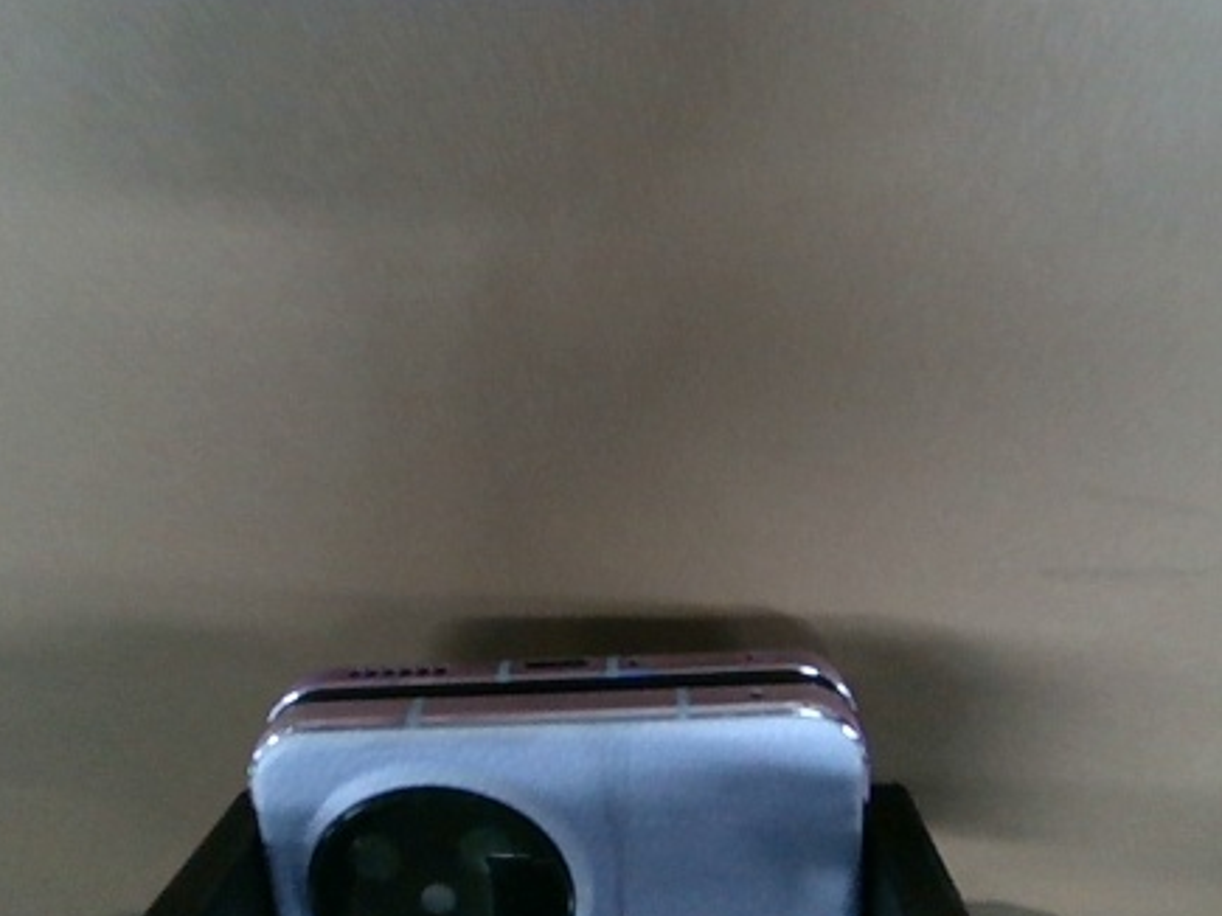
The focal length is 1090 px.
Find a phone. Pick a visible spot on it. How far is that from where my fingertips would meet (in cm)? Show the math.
Where the fingertips would meet: at (575, 816), depth ≈ 16.4 cm
Phone: at (563, 872), depth ≈ 12.7 cm
Forward = object depth - fingertip depth = 12.7 - 16.4 = -3.7 cm
Right of the fingertips ≈ 0.1 cm
Down from the fingertips ≈ -0.7 cm
Total distance = √(forward² + right² + down²) = √((-3.7)² + 0.1² + (-0.7)²) = 3.8 cm
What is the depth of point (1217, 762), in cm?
14.8
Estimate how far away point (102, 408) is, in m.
0.143
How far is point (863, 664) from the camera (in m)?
0.147
